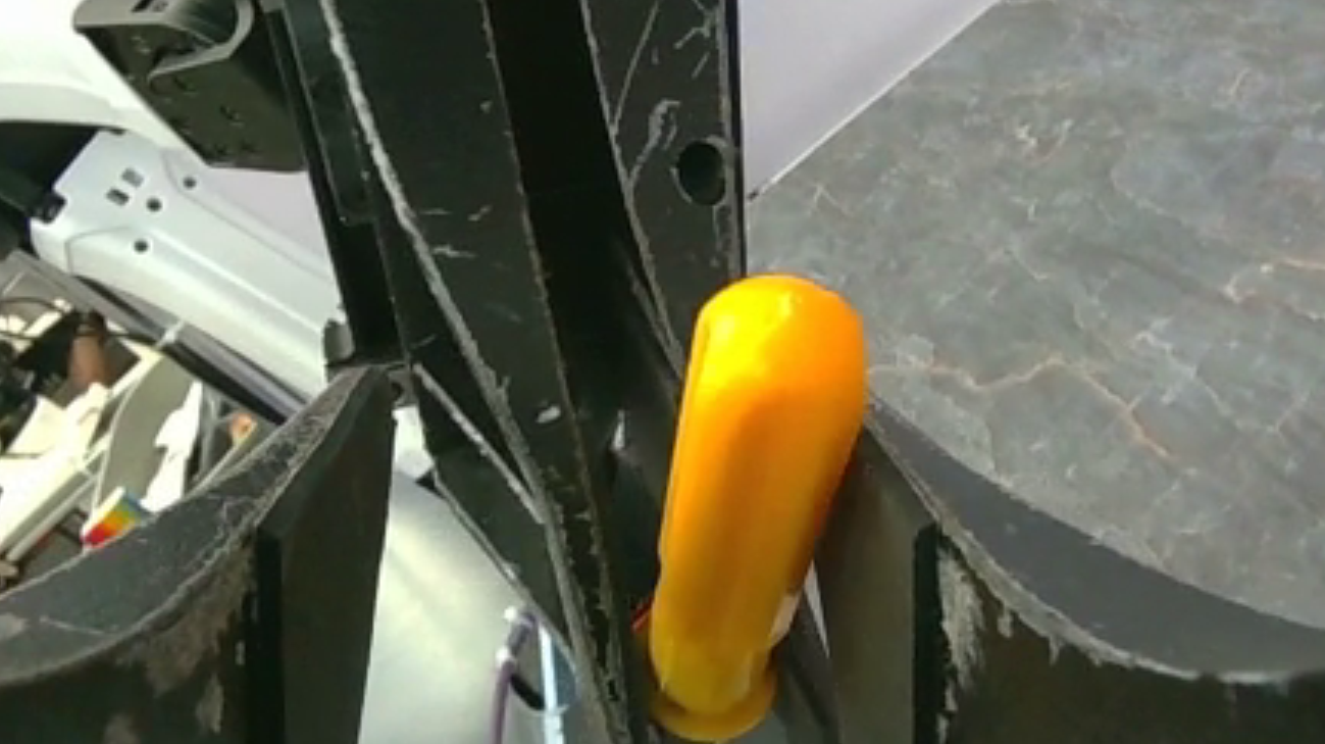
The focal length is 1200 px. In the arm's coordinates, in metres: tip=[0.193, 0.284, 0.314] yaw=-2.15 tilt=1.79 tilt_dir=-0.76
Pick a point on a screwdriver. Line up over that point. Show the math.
Screwdriver: pixel (778, 372)
Spot straight below the gripper: below the image
Offset right in the image ≈ 0.032 m
Offset up in the image ≈ -0.031 m, ignoring height (the point only appears above the landing spot because of the viewpoint)
Image right, in the arm's axes = (cos(yaw), sin(yaw)) = (cos(-2.15), sin(-2.15)) = (-0.547, -0.837)
Image up, in the arm's axes = (-sin(yaw), cos(yaw)) = (0.837, -0.547)
Move = offset right * image right + offset up * image up = 0.032 * (-0.547, -0.837) + (-0.031) * (0.837, -0.547) = (-0.043, -0.010) m
Goal = tip + move = (0.193, 0.284) + (-0.043, -0.010) = (0.150, 0.274) m
Distance to move = sqrt((-0.043)^2 + (-0.010)^2) = 0.044 m
Lined up already (within 0.02 m)? 0.044 >= 0.02, so no
